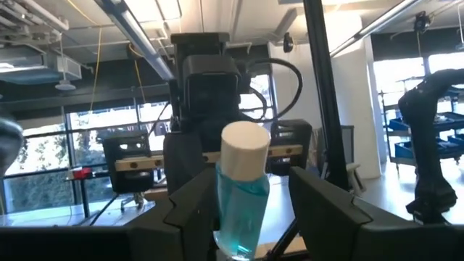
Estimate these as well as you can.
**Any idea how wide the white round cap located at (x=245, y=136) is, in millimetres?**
21 millimetres

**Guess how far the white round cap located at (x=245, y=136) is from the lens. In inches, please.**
4 inches

